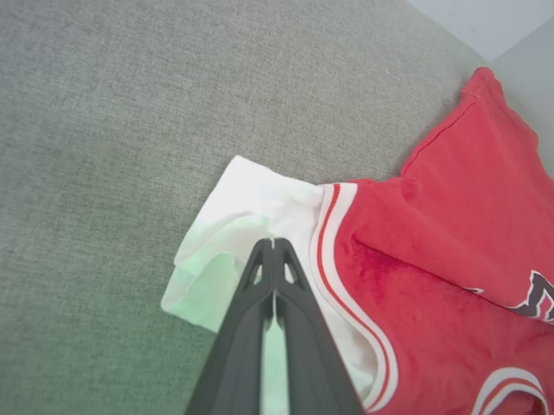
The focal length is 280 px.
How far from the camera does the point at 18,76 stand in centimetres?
12.0

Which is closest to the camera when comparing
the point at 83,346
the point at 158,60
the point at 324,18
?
the point at 83,346

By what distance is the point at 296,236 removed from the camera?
14.0 cm

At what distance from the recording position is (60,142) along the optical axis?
120 millimetres

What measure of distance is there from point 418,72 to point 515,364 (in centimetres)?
23.2

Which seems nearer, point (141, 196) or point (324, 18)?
point (141, 196)

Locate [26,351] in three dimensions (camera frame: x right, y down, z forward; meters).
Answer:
(-0.096, 0.055, 0.105)

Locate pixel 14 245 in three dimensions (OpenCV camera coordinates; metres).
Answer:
(-0.103, 0.015, 0.108)

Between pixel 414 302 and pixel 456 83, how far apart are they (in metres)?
0.215

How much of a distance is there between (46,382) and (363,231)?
0.153 meters

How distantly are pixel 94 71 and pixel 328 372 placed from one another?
0.159 m

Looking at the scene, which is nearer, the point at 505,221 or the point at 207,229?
the point at 207,229

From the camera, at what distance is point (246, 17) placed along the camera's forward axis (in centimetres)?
18.0

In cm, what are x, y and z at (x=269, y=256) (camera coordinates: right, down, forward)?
(-0.2, 1.5, 8.9)

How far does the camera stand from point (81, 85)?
12.9 cm

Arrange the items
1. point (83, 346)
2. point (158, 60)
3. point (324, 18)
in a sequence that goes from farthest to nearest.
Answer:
point (324, 18), point (158, 60), point (83, 346)

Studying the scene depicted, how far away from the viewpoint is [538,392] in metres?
0.191

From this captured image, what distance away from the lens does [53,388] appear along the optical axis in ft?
0.350

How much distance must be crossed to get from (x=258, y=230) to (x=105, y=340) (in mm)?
77

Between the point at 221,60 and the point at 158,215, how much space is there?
98 millimetres

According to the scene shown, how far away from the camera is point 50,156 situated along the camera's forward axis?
11.8 cm

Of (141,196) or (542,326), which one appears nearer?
(141,196)

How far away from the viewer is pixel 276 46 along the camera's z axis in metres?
0.182
